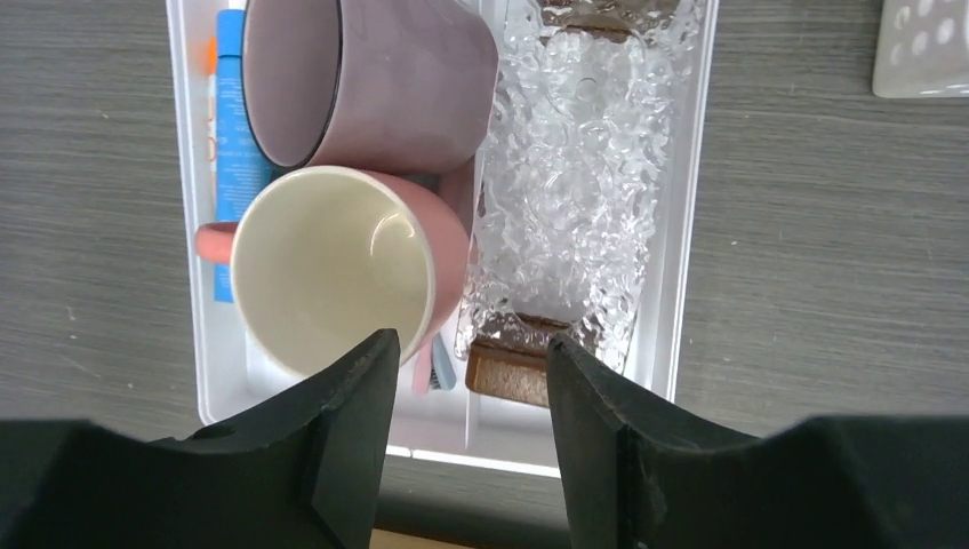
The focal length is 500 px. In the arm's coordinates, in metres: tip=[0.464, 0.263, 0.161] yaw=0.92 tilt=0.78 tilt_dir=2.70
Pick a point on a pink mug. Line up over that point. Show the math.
Pink mug: at (344, 246)
Where the gripper would land: (503, 304)
Offset right in the image ≈ -0.069 m
Offset up in the image ≈ 0.026 m
Image right, in the arm's axes = (cos(yaw), sin(yaw)) = (cos(0.92), sin(0.92)) = (0.606, 0.796)
Image up, in the arm's axes = (-sin(yaw), cos(yaw)) = (-0.796, 0.606)
Move = offset right × image right + offset up × image up = -0.069 × (0.606, 0.796) + 0.026 × (-0.796, 0.606) = (-0.063, -0.039) m
Target = tip + move = (0.464, 0.263) + (-0.063, -0.039) = (0.401, 0.224) m
Length of the move = √((-0.063)² + (-0.039)²) = 0.074 m
Lined up already (within 0.02 m)? 0.074 ≥ 0.02, so no
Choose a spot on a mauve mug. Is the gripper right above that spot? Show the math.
Mauve mug: at (371, 71)
Where the gripper would land: (503, 304)
Offset right in the image ≈ -0.040 m
Offset up in the image ≈ 0.089 m
Image right, in the arm's axes = (cos(yaw), sin(yaw)) = (cos(0.92), sin(0.92)) = (0.606, 0.796)
Image up, in the arm's axes = (-sin(yaw), cos(yaw)) = (-0.796, 0.606)
Move = offset right × image right + offset up × image up = -0.040 × (0.606, 0.796) + 0.089 × (-0.796, 0.606) = (-0.095, 0.022) m
Target = tip + move = (0.464, 0.263) + (-0.095, 0.022) = (0.369, 0.285) m
Length of the move = √((-0.095)² + 0.022²) = 0.098 m
Lined up (within 0.02 m)? 0.098 ≥ 0.02, so no
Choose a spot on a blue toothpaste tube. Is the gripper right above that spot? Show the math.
Blue toothpaste tube: at (243, 170)
Where the gripper would land: (503, 304)
Offset right in the image ≈ -0.135 m
Offset up in the image ≈ 0.063 m
Image right, in the arm's axes = (cos(yaw), sin(yaw)) = (cos(0.92), sin(0.92)) = (0.606, 0.796)
Image up, in the arm's axes = (-sin(yaw), cos(yaw)) = (-0.796, 0.606)
Move = offset right × image right + offset up × image up = -0.135 × (0.606, 0.796) + 0.063 × (-0.796, 0.606) = (-0.132, -0.069) m
Target = tip + move = (0.464, 0.263) + (-0.132, -0.069) = (0.332, 0.194) m
Length of the move = √((-0.132)² + (-0.069)²) = 0.149 m
Lined up (within 0.02 m)? 0.149 ≥ 0.02, so no
